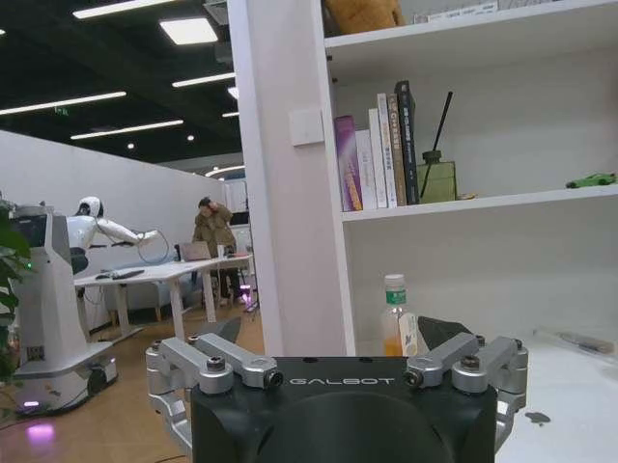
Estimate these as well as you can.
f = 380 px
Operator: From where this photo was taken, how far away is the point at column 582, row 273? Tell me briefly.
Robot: 0.929 metres.
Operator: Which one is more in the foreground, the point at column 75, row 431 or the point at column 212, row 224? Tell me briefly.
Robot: Going with the point at column 75, row 431.
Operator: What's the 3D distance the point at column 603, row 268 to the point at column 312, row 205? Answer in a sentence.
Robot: It's about 0.735 metres.
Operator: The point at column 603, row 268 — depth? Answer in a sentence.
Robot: I'd estimate 0.922 metres.
